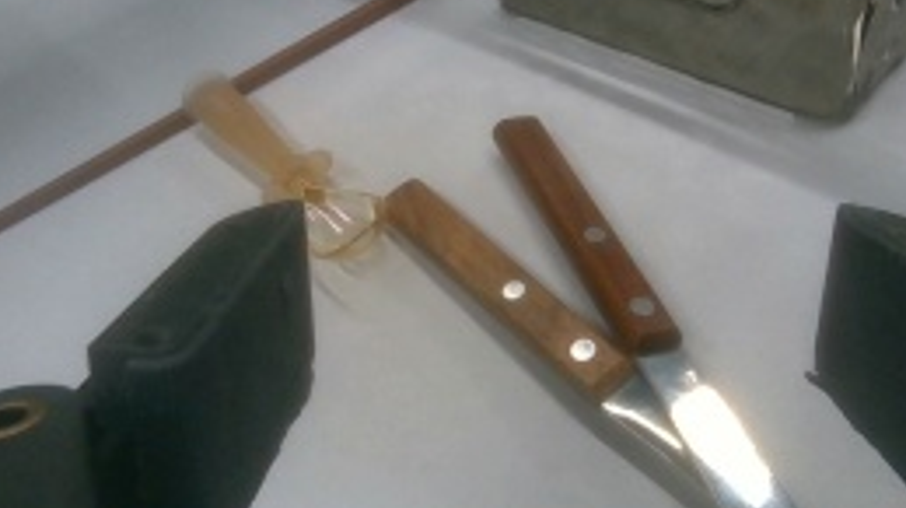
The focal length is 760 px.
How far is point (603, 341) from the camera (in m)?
0.178
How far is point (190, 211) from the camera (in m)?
0.265
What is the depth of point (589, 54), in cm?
28.2
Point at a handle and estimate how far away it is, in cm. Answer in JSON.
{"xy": [421, 215], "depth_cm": 22.3}
